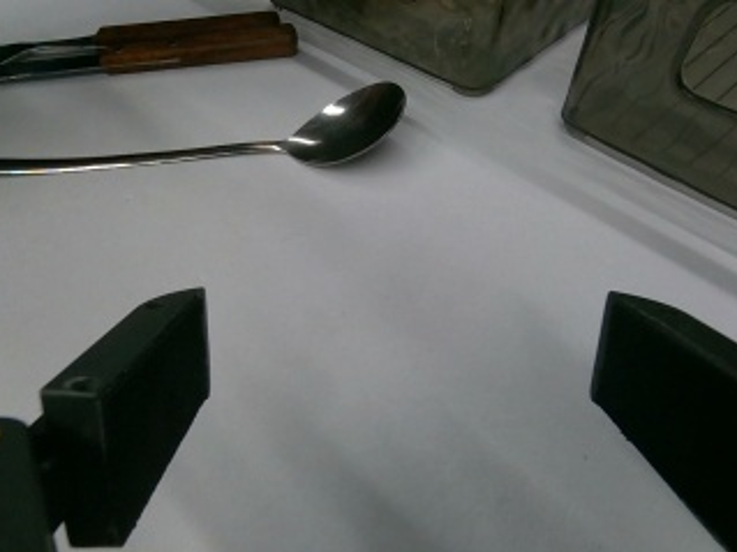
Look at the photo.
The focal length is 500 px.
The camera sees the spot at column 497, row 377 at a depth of 14.0 cm.
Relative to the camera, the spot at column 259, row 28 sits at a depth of 24.2 cm.
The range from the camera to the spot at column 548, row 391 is 13.7 cm.
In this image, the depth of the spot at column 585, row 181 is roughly 18.3 cm.
